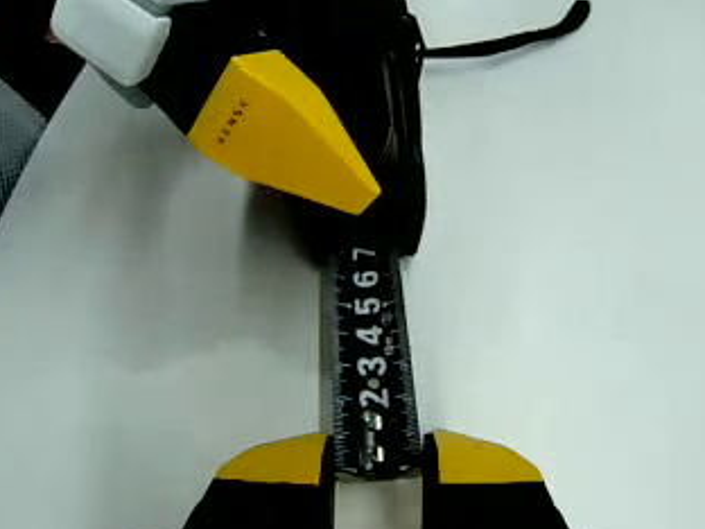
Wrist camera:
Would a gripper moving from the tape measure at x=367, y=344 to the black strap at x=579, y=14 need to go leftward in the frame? No.
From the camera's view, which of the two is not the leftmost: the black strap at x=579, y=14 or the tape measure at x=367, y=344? The black strap.
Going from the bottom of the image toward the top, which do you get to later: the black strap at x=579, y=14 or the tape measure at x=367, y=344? The black strap.
